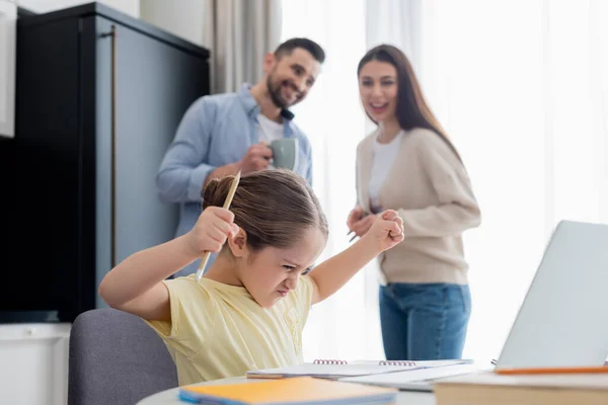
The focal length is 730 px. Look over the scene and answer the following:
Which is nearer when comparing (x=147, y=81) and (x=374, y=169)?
(x=374, y=169)

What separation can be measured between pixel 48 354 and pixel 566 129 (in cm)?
193

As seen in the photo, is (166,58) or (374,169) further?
(166,58)

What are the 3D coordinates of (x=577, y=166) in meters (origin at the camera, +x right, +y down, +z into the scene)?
(0.96, -0.13, 2.56)

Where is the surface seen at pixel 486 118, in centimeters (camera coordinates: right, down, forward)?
(68, -31, 272)

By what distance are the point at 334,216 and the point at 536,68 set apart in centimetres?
95

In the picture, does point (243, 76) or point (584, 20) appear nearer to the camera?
point (584, 20)

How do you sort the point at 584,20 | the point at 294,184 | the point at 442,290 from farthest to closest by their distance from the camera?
the point at 584,20
the point at 442,290
the point at 294,184

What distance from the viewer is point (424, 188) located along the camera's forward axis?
219 cm

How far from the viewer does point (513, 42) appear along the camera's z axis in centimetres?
271

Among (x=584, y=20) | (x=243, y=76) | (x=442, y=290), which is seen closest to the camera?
(x=442, y=290)

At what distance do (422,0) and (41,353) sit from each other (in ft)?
6.27

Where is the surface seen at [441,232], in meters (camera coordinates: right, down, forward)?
(0.40, 0.09, 2.11)

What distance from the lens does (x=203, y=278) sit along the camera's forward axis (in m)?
1.25

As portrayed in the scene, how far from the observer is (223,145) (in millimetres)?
2562

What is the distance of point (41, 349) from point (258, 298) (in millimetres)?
1356

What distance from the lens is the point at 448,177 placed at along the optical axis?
2141 mm

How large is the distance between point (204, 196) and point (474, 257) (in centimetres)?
161

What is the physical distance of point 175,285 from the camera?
3.69ft

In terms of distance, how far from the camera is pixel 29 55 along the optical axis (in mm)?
2684

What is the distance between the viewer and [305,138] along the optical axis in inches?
107

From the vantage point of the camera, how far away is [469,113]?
9.00ft

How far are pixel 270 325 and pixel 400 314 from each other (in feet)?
3.29
